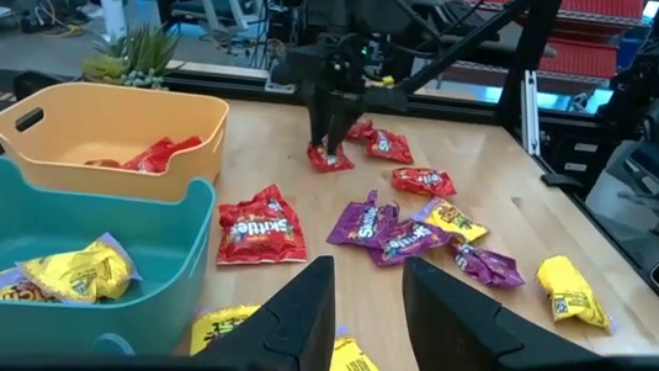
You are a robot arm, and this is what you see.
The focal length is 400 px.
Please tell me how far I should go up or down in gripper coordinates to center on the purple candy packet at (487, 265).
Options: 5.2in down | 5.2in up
5.2in down
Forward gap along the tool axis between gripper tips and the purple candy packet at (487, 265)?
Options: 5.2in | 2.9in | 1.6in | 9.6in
9.6in
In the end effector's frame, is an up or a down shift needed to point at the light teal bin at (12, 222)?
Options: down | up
down
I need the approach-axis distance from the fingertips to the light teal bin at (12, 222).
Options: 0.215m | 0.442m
0.215m
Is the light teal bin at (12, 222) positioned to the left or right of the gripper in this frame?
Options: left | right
left
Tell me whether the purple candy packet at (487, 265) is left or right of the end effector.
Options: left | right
right
